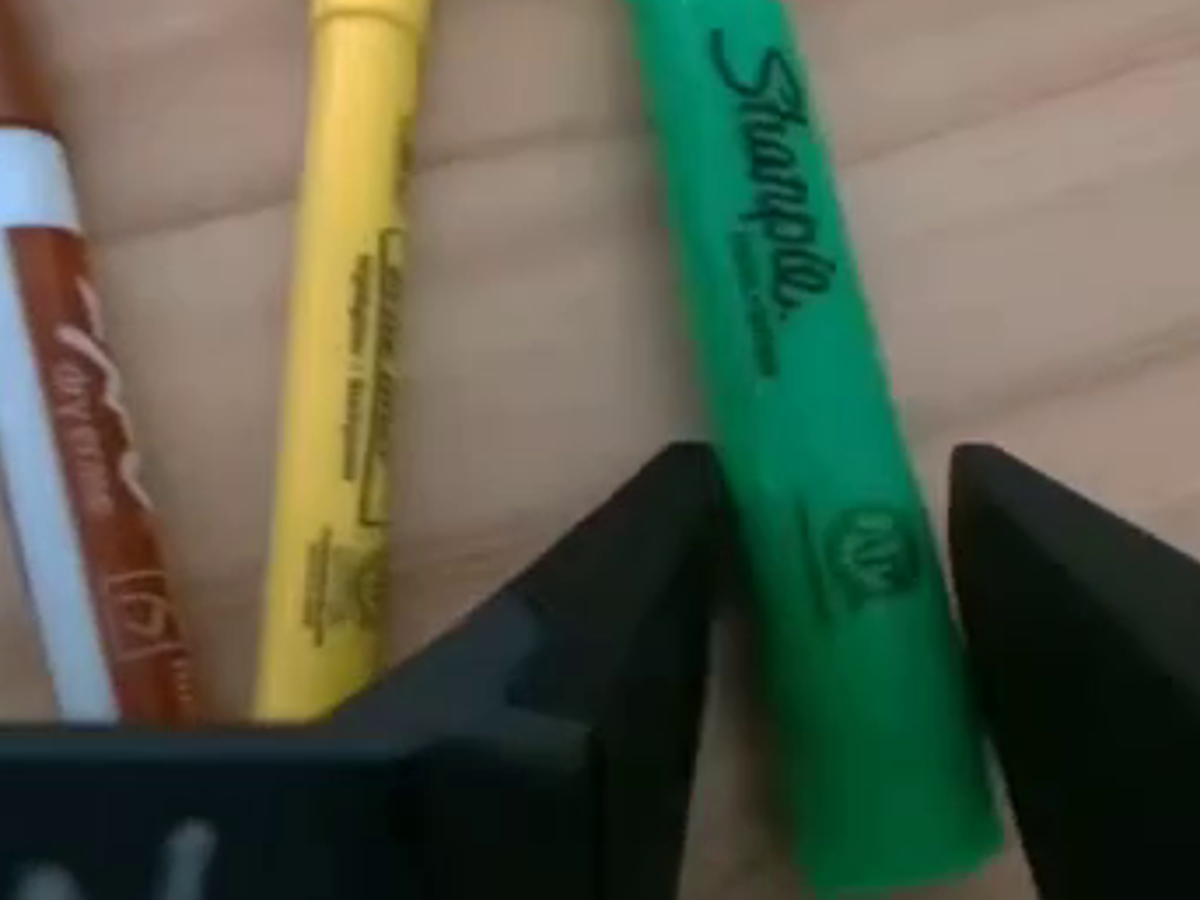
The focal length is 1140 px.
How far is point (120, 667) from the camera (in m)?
0.086
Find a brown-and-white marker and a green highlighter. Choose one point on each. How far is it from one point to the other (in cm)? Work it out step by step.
Brown-and-white marker: pixel (5, 299), depth ≈ 9.2 cm
Green highlighter: pixel (743, 159), depth ≈ 10.2 cm
Gap in the image plane ≈ 6.2 cm
Depth gap = 10.2 − 9.2 = 1.0 cm
Straight-line distance = √(gap in the image plane² + depth gap²) = √(6.2² + 1.0²) = 6.3 cm
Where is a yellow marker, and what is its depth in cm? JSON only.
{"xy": [362, 194], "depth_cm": 10.0}
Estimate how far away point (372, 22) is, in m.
0.105
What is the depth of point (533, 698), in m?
0.061
